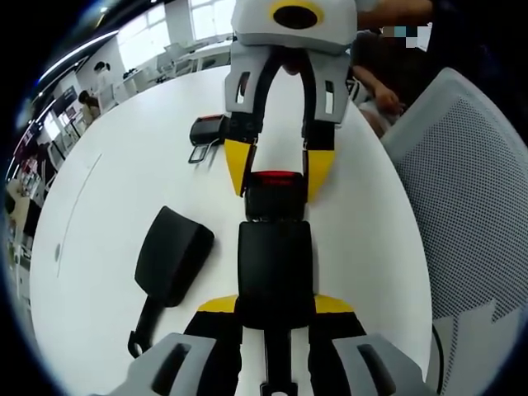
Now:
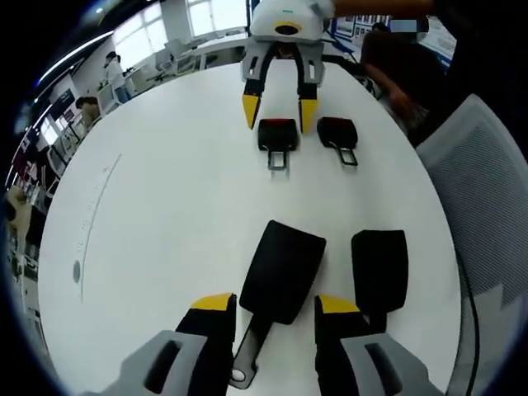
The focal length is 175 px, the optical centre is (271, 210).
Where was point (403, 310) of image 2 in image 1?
hidden
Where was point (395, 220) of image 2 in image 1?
[325, 216]
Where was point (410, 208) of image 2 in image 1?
[354, 202]
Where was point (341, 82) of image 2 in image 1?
hidden
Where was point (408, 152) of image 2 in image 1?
[368, 142]
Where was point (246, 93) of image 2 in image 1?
moved
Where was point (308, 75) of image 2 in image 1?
moved
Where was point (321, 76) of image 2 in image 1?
moved
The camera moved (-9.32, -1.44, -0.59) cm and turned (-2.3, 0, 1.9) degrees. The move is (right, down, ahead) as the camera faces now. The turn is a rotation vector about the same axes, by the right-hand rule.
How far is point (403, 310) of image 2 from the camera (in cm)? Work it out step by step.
Same point in image 1: hidden, so can't triangulate
Estimated depth ≈ 12.2 cm
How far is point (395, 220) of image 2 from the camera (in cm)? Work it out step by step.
Same point in image 1: (325, 216)
Lens distortion: too large to triangulate
Estimated depth ≈ 16.7 cm
